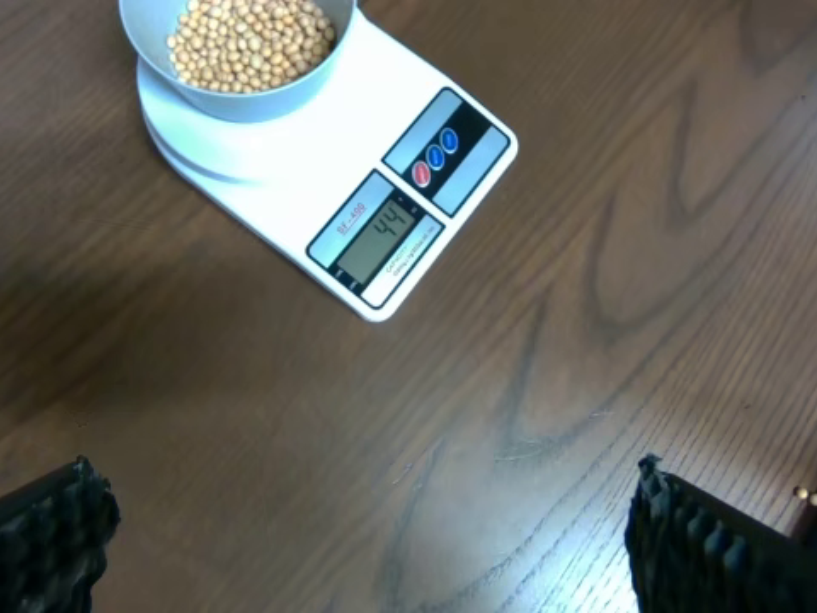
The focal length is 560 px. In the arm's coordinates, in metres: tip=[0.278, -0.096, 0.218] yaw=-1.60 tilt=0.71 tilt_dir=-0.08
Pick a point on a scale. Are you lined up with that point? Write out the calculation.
Scale: pixel (354, 179)
Where the gripper would land if lowered straight down: (353, 465)
Error right in the image ≈ -0.003 m
Error up in the image ≈ 0.164 m
Image right, in the arm's axes = (cos(yaw), sin(yaw)) = (cos(-1.60), sin(-1.60)) = (-0.029, -1.000)
Image up, in the arm's axes = (-sin(yaw), cos(yaw)) = (1.000, -0.029)
Move = error right × image right + error up × image up = -0.003 × (-0.029, -1.000) + 0.164 × (1.000, -0.029) = (0.164, -0.002) m
Target = tip + move = (0.278, -0.096) + (0.164, -0.002) = (0.442, -0.098) m
Length of the move = √(0.164² + (-0.002)²) = 0.164 m
Lined up (within 0.02 m)? 0.164 ≥ 0.02, so no
